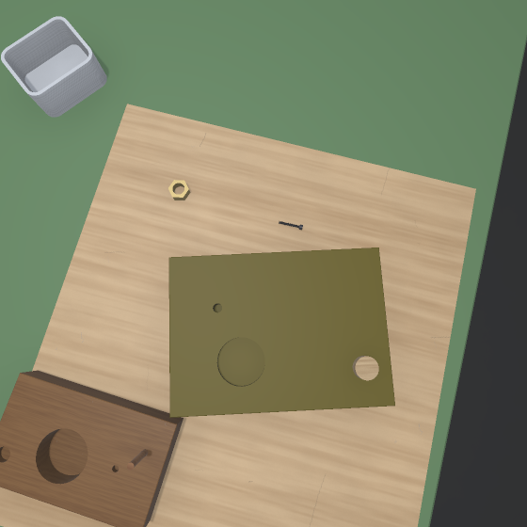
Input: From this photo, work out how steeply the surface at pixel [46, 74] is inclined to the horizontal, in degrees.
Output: ~0 degrees
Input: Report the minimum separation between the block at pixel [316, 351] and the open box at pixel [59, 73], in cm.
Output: ~18.3 cm
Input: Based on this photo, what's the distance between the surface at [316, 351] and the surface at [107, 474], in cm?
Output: ~18.0 cm
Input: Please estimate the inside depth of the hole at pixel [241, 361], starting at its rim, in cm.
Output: ~0.5 cm
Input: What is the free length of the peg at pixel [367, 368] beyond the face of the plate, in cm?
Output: ~0.9 cm
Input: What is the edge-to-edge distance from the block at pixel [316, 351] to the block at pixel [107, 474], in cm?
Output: ~0.4 cm
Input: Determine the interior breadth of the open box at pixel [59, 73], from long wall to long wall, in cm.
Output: ~5.1 cm
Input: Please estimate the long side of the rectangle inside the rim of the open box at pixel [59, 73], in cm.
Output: ~6.1 cm
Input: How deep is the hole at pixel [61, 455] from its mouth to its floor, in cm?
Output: ~1.9 cm
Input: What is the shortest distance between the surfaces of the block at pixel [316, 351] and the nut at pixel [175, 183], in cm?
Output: ~5.8 cm
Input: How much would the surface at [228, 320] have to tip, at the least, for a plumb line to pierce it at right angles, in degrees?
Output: ~0 degrees
